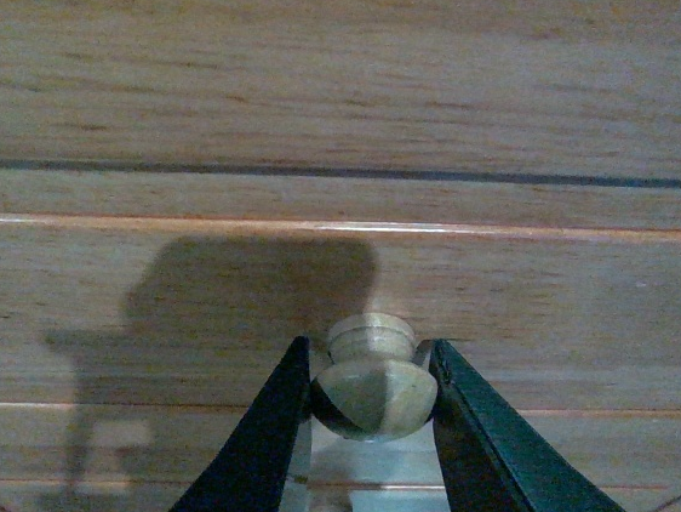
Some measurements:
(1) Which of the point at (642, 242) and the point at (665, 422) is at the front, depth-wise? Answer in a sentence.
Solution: Between the point at (642, 242) and the point at (665, 422), the one more in the foreground is the point at (642, 242).
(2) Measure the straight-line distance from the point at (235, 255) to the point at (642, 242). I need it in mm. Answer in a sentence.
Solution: The distance from the point at (235, 255) to the point at (642, 242) is 70 millimetres.
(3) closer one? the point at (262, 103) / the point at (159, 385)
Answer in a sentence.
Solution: Between the point at (262, 103) and the point at (159, 385), the one that comes first in depth is the point at (262, 103).
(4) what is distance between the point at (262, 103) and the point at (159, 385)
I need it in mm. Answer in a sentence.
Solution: The direct distance between the point at (262, 103) and the point at (159, 385) works out to 84 millimetres.
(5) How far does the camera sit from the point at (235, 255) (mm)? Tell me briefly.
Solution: The point at (235, 255) is at a depth of 82 millimetres.
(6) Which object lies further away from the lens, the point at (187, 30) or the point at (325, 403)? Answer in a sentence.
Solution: Of the point at (187, 30) and the point at (325, 403), the one farther from the camera is the point at (325, 403).
